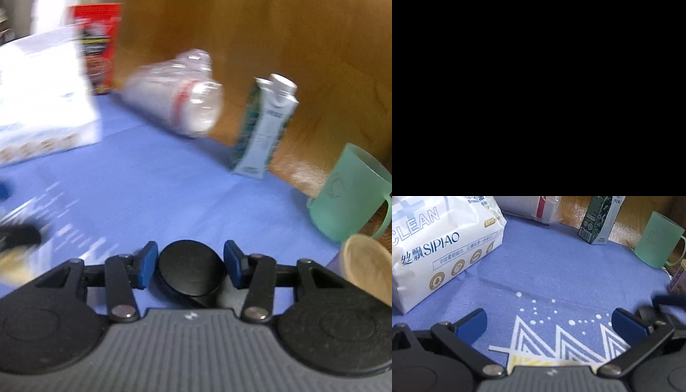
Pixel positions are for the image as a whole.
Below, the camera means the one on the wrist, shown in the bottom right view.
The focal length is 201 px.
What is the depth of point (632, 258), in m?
0.36
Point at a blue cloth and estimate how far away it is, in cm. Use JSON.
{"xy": [560, 267], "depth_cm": 25.0}
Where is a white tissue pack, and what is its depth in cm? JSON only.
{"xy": [434, 235], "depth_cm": 13.0}
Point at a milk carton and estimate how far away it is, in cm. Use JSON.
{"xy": [603, 210], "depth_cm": 32.7}
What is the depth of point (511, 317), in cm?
16.0
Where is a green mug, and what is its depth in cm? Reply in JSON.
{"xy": [657, 243], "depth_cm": 35.0}
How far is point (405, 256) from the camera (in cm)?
10.7
